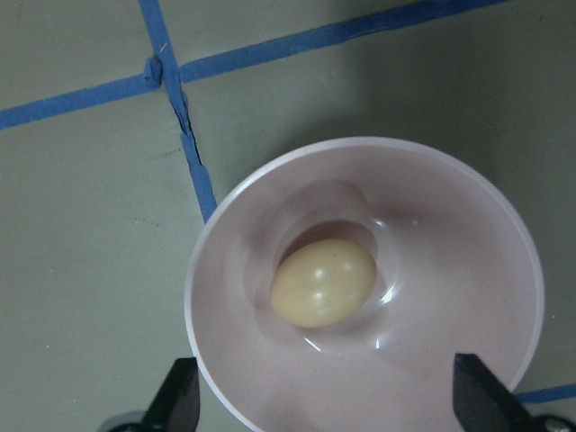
<question>Camera distance of the egg? (in cm)</question>
<answer>~20.6 cm</answer>
<question>alignment move for the egg? (in cm)</question>
<answer>0.4 cm to the right, then 2.1 cm up</answer>
